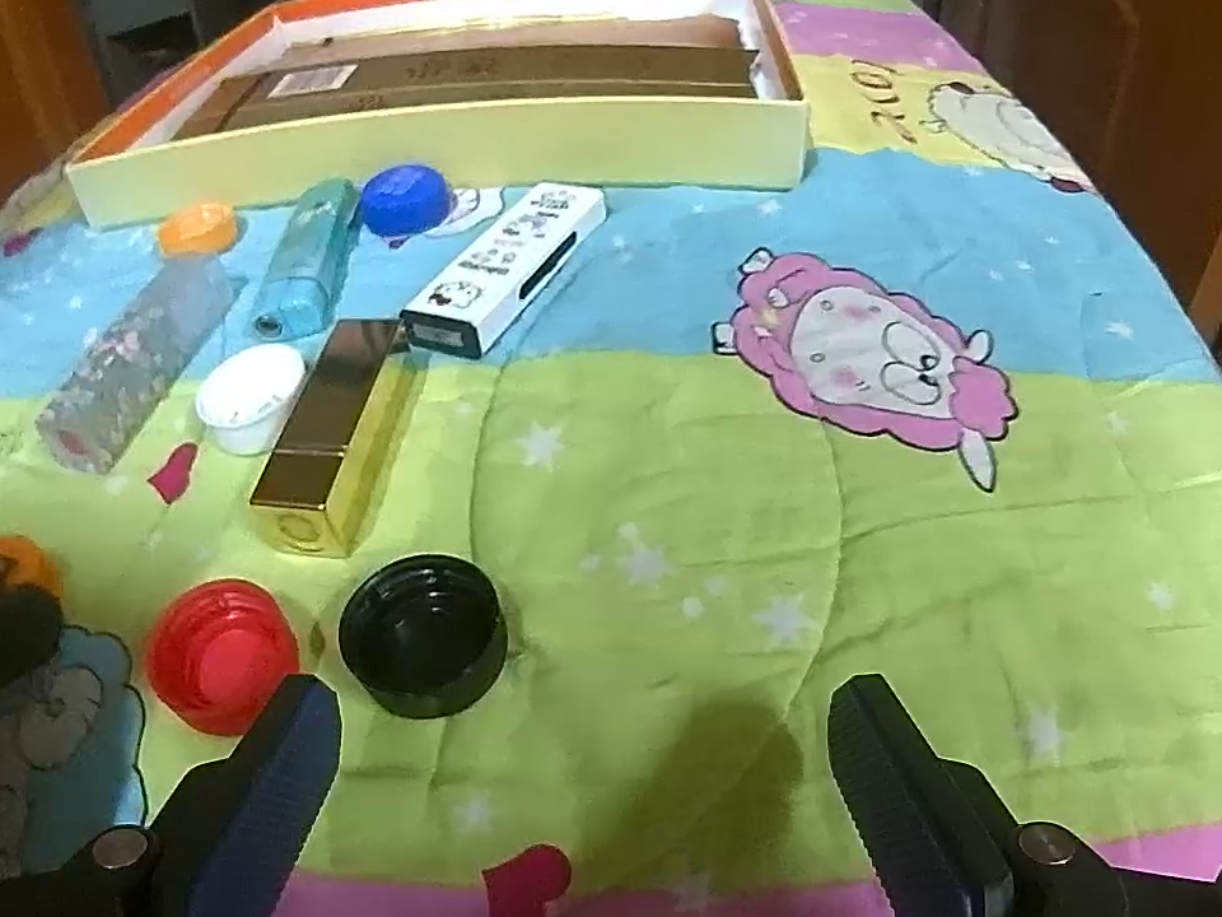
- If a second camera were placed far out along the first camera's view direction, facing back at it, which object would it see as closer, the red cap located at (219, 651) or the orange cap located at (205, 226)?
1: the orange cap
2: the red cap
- 1
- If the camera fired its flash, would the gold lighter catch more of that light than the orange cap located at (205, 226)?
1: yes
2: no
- 1
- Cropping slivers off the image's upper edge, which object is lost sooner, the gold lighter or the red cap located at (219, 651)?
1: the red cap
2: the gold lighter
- 2
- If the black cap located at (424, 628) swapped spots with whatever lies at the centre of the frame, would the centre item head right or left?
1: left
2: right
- 1
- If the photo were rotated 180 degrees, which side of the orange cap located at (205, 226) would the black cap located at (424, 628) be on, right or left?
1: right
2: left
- 2
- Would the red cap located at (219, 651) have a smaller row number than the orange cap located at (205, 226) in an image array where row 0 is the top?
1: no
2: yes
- 1
